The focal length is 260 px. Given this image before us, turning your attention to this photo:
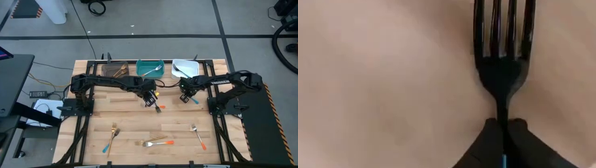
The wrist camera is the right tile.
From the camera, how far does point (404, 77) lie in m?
0.11

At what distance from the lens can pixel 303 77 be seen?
11.5 cm

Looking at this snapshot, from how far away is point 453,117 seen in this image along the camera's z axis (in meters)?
0.11

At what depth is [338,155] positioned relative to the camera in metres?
0.12

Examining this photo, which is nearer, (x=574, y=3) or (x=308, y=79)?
(x=574, y=3)

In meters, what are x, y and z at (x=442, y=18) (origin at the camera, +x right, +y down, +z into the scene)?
(-0.001, -0.025, 0.102)

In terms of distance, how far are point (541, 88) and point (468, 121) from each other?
0.108 ft

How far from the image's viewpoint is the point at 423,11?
0.10 m

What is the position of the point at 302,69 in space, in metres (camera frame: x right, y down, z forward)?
(-0.058, -0.006, 0.114)

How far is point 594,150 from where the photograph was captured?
0.10 meters

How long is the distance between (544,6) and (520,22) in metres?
0.01

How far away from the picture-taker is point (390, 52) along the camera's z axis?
0.353 feet

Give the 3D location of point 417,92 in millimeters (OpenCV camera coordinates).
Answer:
(-12, 4, 109)

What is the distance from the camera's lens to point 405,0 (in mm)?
102

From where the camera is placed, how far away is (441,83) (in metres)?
0.11

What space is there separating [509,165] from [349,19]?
0.08 metres

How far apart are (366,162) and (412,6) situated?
0.228 ft

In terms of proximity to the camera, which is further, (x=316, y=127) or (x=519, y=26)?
(x=316, y=127)

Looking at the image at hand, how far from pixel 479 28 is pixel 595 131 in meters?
0.07
